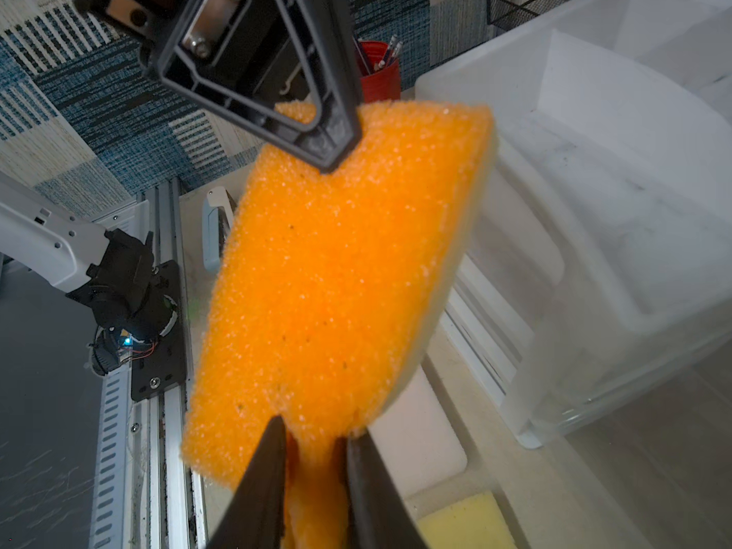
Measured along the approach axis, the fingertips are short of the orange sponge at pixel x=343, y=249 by 2.8 cm.
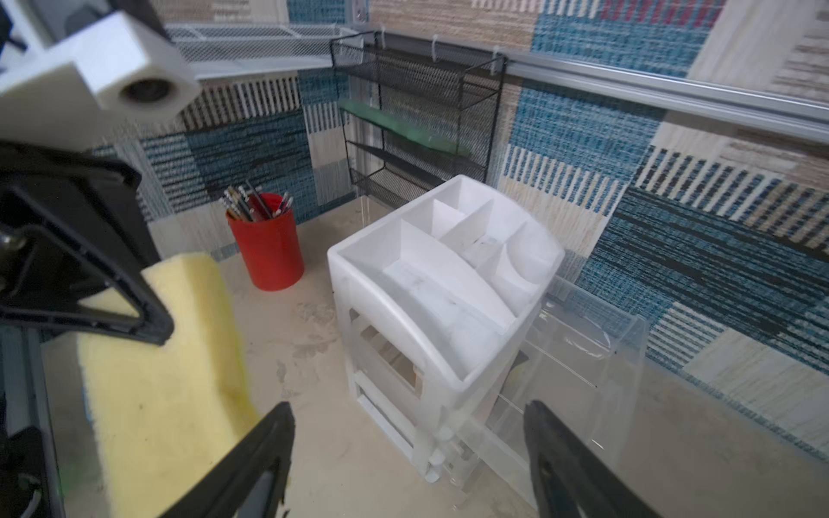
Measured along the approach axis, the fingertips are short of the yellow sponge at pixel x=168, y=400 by 3.4 cm.
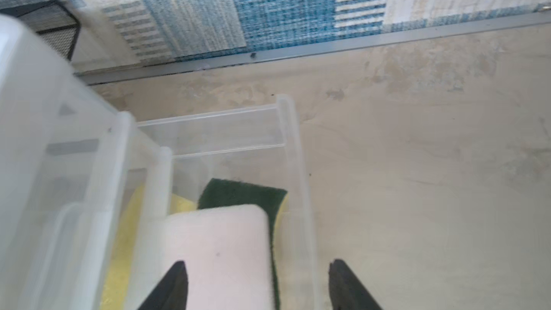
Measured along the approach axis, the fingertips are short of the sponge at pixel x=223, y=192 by 11.2 cm.
